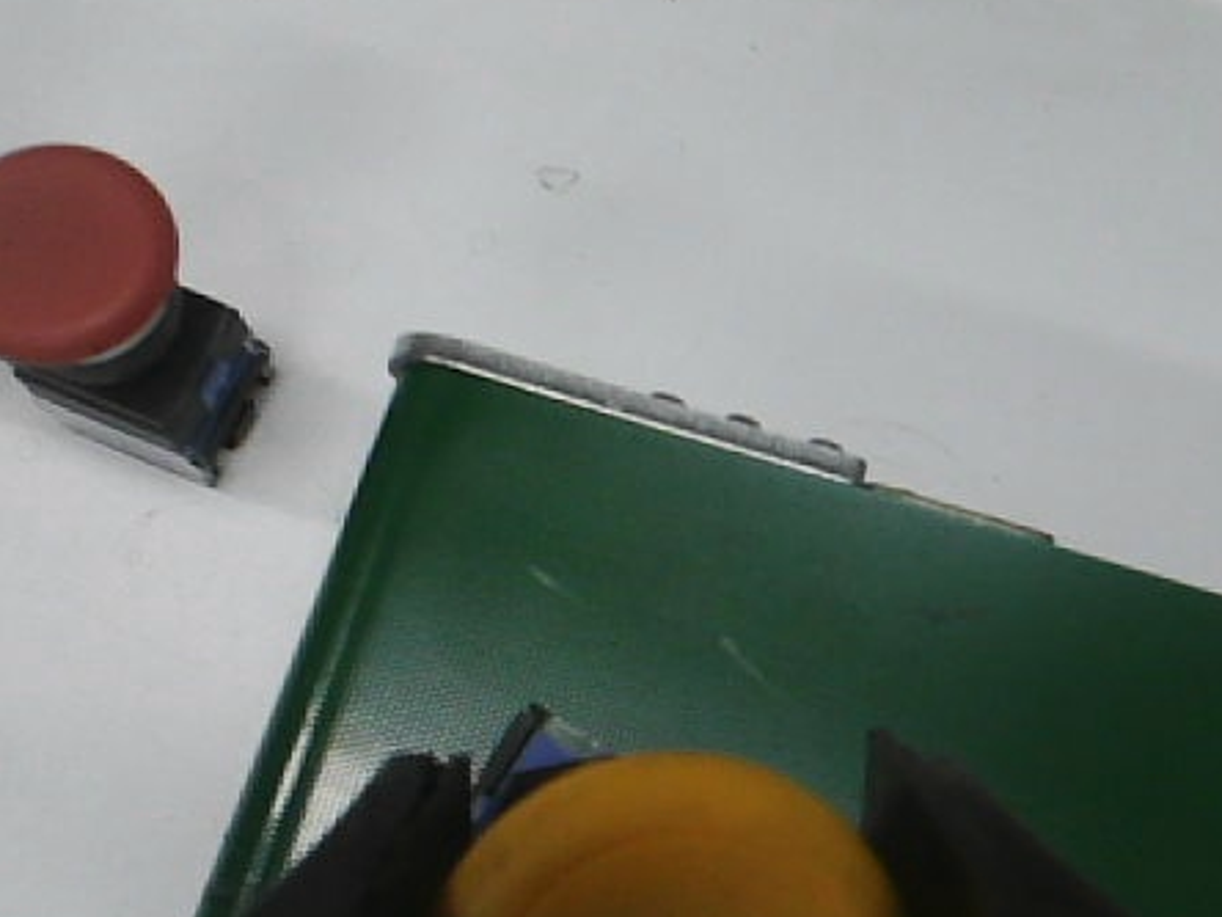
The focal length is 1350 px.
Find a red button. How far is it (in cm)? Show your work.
Pixel: (56, 246)
Edge pixels: (53, 147), (53, 364)
Apparent size = 364 − 147 = 217 px
True size ≈ 3.6 cm
Depth = focal length × true size ÷ apparent size = 1350 × 3.6 ÷ 217 = 22.4 cm
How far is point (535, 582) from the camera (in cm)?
21.2
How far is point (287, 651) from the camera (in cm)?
27.6
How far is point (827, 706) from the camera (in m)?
0.210
